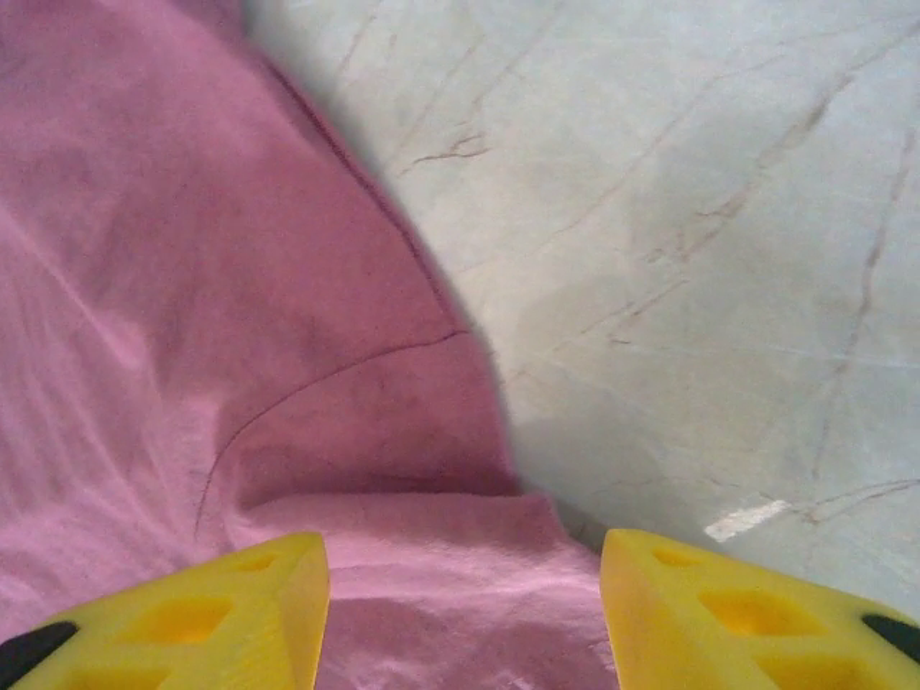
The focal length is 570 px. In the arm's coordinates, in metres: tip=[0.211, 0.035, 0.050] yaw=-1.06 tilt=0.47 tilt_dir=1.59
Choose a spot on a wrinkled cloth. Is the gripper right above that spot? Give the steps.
Wrinkled cloth: pixel (245, 362)
Going straight down, the gripper lands at: (537, 458)
Error right in the picture ≈ -0.083 m
Error up in the picture ≈ 0.014 m
Picture right, in the arm's axes = (cos(yaw), sin(yaw)) = (cos(-1.06), sin(-1.06)) = (0.489, -0.872)
Picture up, in the arm's axes = (-sin(yaw), cos(yaw)) = (0.872, 0.489)
Move = error right · picture right + error up · picture up = -0.083 · (0.489, -0.872) + 0.014 · (0.872, 0.489) = (-0.028, 0.079) m
Target = tip + move = (0.211, 0.035) + (-0.028, 0.079) = (0.183, 0.114) m
Distance to move = √((-0.028)² + 0.079²) = 0.084 m
Lined up (within 0.02 m)? 0.084 ≥ 0.02, so no
